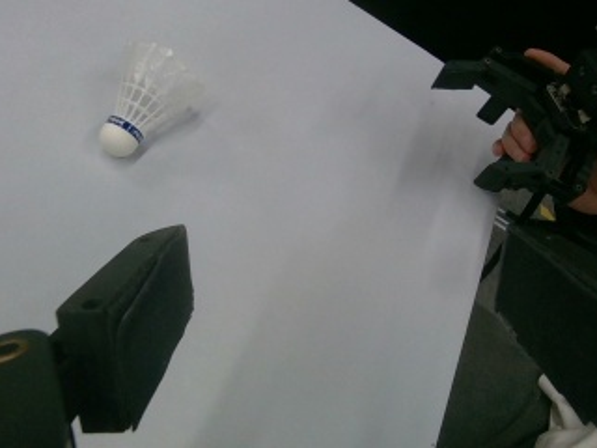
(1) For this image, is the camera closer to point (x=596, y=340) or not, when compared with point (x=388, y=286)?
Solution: yes
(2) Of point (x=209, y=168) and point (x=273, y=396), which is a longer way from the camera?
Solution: point (x=209, y=168)
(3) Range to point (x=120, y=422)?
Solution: 2.7 inches
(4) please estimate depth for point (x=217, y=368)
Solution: 10.0 inches
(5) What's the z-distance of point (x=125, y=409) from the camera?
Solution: 2.7 inches
